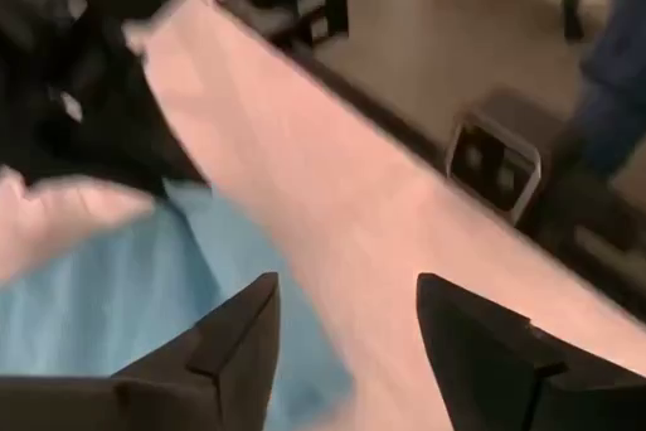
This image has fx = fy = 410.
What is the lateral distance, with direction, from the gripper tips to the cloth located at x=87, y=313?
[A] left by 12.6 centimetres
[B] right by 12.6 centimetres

A

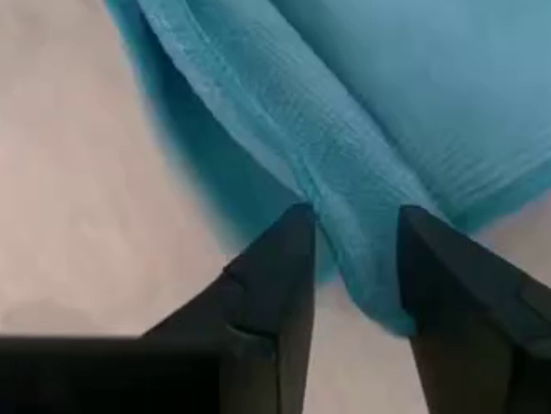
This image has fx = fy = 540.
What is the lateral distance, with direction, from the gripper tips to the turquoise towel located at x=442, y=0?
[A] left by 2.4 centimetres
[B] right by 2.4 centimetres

B

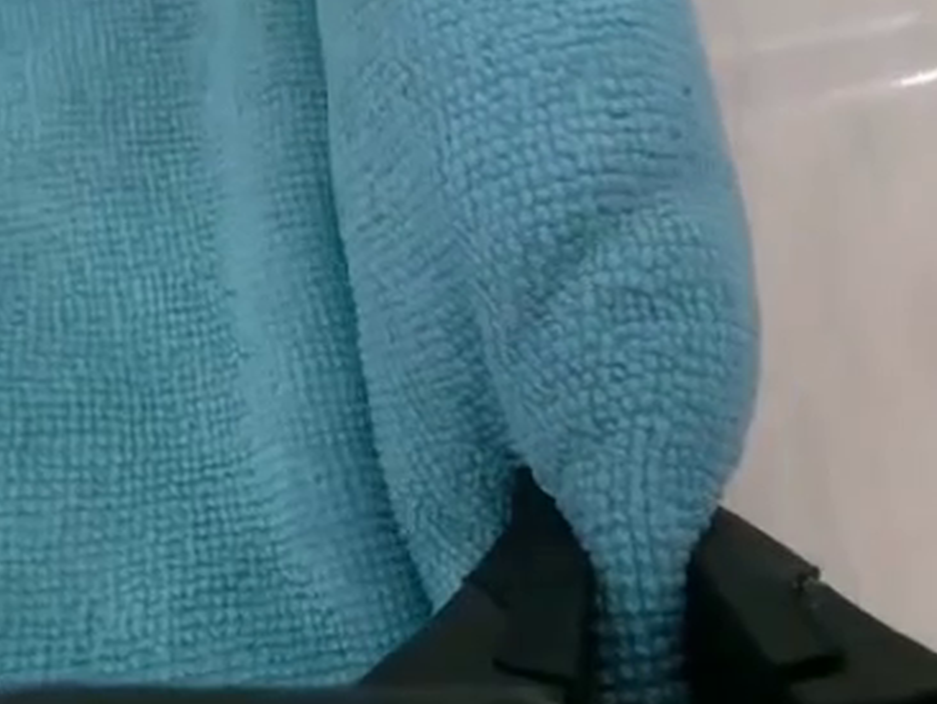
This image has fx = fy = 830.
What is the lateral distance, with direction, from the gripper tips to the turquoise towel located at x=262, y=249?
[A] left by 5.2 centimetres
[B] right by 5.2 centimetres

A

